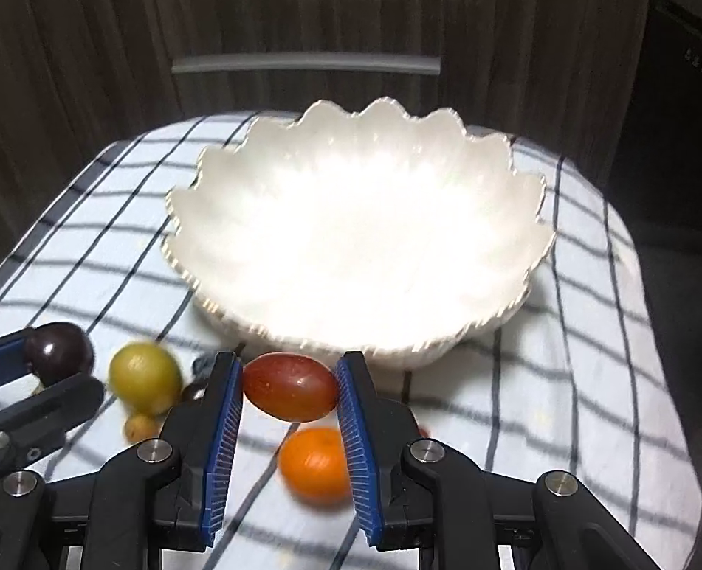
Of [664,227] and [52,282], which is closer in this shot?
[52,282]

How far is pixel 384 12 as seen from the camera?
0.732 meters

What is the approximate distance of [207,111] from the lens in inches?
37.19

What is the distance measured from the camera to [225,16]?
76.8 cm

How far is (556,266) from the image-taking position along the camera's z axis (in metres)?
0.348

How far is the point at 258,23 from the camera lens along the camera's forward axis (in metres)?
0.777

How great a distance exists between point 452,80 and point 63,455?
863mm

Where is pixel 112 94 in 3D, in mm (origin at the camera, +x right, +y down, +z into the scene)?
(-575, -464, 931)

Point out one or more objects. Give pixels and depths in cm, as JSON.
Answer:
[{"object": "red oval tomato", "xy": [290, 386], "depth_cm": 11.5}, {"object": "yellow-green fruit", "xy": [144, 377], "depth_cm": 24.5}]

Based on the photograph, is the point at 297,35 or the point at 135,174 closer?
the point at 135,174

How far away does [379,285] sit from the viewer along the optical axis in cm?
33.7

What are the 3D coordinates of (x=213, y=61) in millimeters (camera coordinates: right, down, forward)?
(-282, -472, 848)

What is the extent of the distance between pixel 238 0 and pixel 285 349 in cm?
79.2

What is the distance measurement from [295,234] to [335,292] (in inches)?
2.93

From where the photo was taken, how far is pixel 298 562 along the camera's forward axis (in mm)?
209

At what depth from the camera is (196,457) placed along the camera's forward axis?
0.078m

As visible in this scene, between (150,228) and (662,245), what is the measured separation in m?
0.772

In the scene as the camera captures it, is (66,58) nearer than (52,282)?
No
